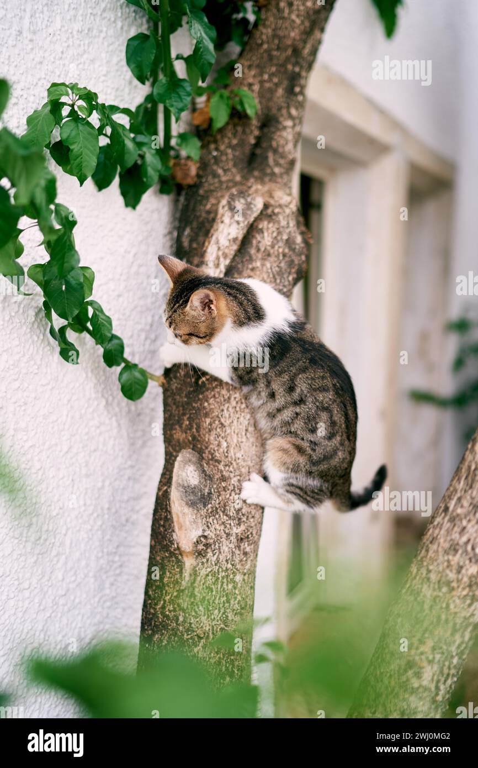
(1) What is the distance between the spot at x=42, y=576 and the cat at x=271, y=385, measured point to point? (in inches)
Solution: 10.1 in or so.
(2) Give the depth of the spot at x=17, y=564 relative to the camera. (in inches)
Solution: It's roughly 22.5 in from the lens.
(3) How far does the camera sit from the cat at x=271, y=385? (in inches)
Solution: Looks like 24.8 in.
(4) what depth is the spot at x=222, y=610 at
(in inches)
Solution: That's 22.7 in.
